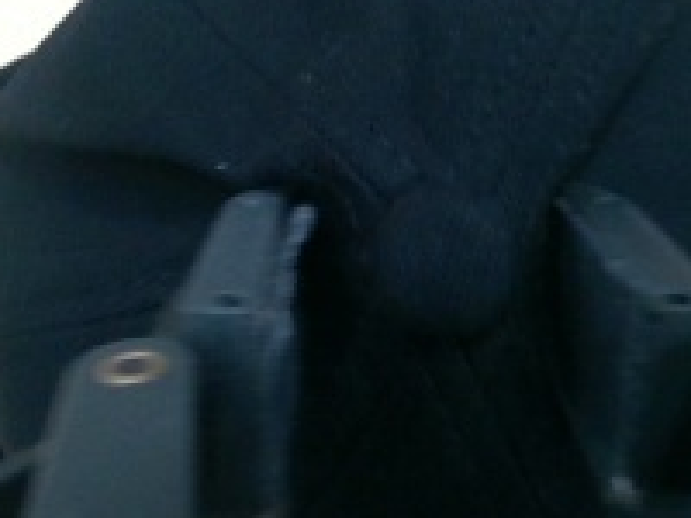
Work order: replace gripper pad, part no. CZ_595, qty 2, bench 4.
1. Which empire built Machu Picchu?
Machu Picchu was built by the Inca Empire.
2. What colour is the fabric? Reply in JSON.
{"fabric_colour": "dark navy or black"}
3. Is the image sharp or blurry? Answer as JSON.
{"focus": "blurry"}
4. Could you figure out which of the spot at x=457, y=315 and the spot at pixel x=392, y=46 is farther away?
spot at pixel x=392, y=46
5. Is the spot at x=70, y=440 or the spot at x=606, y=153 the nearer one?
spot at x=70, y=440
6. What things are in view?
Dark fabric with a rounded bulge and the grey jaws of a gripper are in view.
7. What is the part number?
CZ_595
